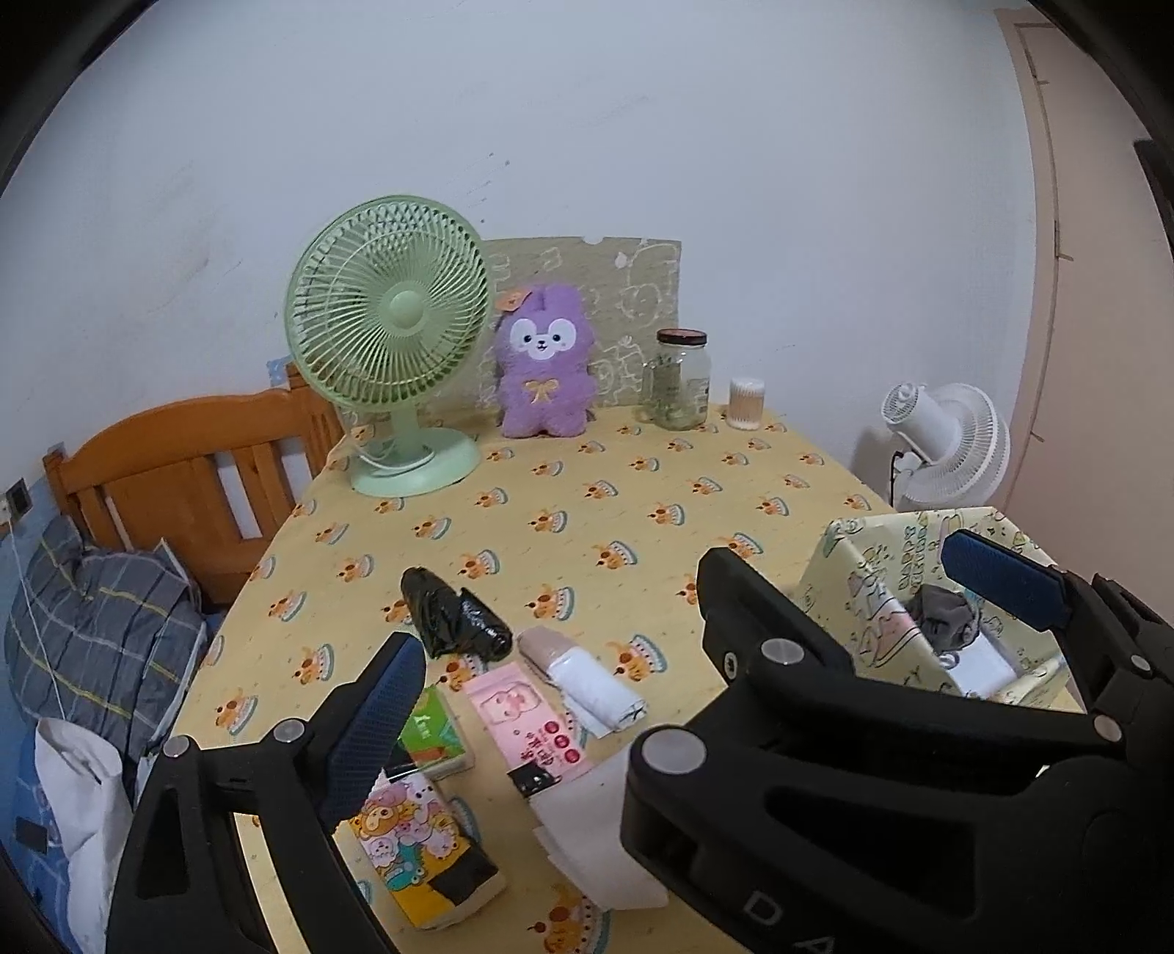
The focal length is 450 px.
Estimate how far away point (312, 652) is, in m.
0.284
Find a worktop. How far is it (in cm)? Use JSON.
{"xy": [587, 477], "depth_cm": 51.7}
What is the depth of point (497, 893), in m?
0.153
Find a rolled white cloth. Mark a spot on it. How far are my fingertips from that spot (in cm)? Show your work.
Where the fingertips would meet: pixel (591, 630), depth ≈ 13.1 cm
Rolled white cloth: pixel (596, 687), depth ≈ 25.4 cm
Ahead = object depth − fingertip depth = 25.4 − 13.1 = 12.3 cm
Right of the fingertips ≈ 0.3 cm
Down from the fingertips ≈ 6.9 cm
Distance = √(ahead² + right² + down²) = √(12.3² + 0.3² + 6.9²) = 14.1 cm
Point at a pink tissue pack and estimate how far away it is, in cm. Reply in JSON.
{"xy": [524, 723], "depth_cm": 23.8}
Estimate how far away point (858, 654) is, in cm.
20.9
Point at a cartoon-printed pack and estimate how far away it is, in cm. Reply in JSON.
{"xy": [425, 844], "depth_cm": 16.0}
